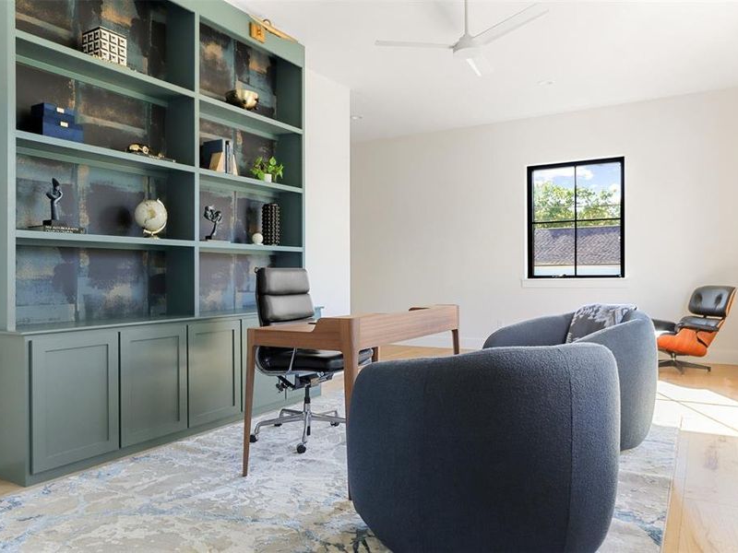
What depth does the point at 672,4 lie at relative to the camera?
12.7 feet

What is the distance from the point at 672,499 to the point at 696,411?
5.91 feet

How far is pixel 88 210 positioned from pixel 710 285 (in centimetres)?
560

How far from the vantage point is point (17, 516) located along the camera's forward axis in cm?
231

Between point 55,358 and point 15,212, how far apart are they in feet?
2.37

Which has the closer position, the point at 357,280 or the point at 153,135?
the point at 153,135

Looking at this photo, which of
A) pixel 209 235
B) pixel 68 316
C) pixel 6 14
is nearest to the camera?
pixel 6 14

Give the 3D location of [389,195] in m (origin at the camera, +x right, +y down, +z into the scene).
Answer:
(0.29, -1.10, 7.81)

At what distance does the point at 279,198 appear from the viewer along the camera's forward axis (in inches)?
185

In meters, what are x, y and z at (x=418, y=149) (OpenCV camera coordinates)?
(0.65, -1.68, 7.55)

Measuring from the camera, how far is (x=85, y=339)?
285 cm

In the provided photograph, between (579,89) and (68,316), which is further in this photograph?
(579,89)

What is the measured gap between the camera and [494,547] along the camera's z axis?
1561 millimetres

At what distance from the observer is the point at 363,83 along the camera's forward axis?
549 centimetres

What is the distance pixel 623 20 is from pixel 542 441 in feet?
12.2

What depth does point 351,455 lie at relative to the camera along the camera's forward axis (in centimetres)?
184

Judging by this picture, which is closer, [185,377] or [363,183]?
[185,377]

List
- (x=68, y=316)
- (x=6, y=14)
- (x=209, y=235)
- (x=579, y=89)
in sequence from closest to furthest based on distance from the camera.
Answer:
1. (x=6, y=14)
2. (x=68, y=316)
3. (x=209, y=235)
4. (x=579, y=89)

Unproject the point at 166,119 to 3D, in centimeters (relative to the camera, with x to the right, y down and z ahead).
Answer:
(-133, -103, 379)

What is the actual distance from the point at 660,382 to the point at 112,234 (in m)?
4.52

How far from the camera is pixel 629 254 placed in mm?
6185

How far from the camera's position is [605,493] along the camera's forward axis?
5.34 ft

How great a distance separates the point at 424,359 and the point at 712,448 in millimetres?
2338
